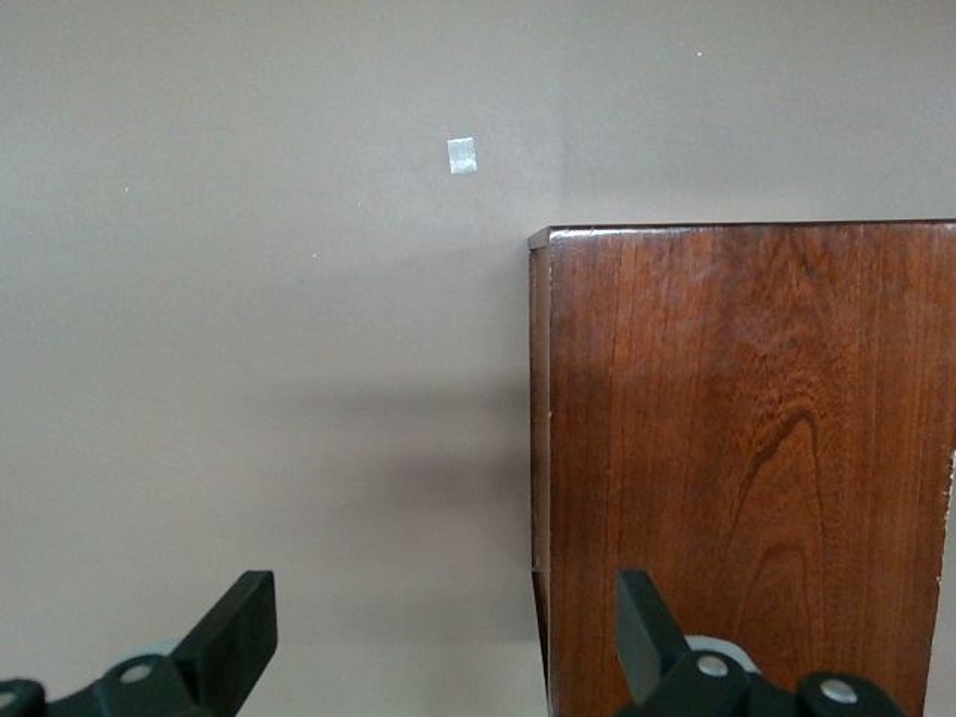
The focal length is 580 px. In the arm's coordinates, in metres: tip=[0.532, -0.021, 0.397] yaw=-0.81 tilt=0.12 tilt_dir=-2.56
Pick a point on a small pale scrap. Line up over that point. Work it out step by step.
Small pale scrap: pixel (463, 160)
Spot straight below the gripper: (480, 344)
Error right in the image ≈ -0.012 m
Error up in the image ≈ 0.170 m
Image right, in the arm's axes = (cos(yaw), sin(yaw)) = (cos(-0.81), sin(-0.81)) = (0.689, -0.724)
Image up, in the arm's axes = (-sin(yaw), cos(yaw)) = (0.724, 0.689)
Move = error right × image right + error up × image up = -0.012 × (0.689, -0.724) + 0.170 × (0.724, 0.689) = (0.115, 0.126) m
New position = tip + move = (0.532, -0.021) + (0.115, 0.126) = (0.647, 0.105) m
Distance to move = √(0.115² + 0.126²) = 0.171 m
Already lined up (within 0.02 m)? 0.171 ≥ 0.02, so no
